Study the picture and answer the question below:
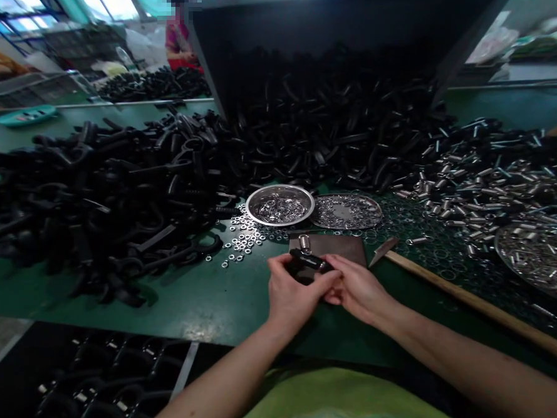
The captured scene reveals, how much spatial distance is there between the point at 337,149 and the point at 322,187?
137mm

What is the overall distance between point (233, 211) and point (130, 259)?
253mm

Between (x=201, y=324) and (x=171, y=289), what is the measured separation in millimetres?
107

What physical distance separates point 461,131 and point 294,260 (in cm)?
57.3

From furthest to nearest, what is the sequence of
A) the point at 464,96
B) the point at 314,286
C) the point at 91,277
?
the point at 464,96
the point at 91,277
the point at 314,286

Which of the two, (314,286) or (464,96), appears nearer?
(314,286)

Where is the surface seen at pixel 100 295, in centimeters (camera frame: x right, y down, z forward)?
(-34.8, 22.5, 37.6)

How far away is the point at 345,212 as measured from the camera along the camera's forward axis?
48.2 cm

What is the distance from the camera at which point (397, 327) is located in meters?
0.228

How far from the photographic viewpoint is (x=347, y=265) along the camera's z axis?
0.945 ft

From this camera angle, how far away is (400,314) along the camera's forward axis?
23.1 centimetres

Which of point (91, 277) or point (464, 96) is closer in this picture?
point (91, 277)

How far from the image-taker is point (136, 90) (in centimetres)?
127.9

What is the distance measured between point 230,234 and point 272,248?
11.3 cm

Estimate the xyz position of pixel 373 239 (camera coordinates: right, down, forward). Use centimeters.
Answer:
(20.5, 8.9, 42.7)

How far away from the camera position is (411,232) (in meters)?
0.434

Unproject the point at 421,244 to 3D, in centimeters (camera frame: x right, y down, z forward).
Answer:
(29.8, 9.9, 41.2)

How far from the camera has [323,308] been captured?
338mm

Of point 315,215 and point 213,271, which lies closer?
point 213,271

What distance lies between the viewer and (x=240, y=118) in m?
0.612

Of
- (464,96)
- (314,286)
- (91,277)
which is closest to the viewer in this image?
(314,286)

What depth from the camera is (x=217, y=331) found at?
32.5cm

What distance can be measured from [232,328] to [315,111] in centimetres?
74.0
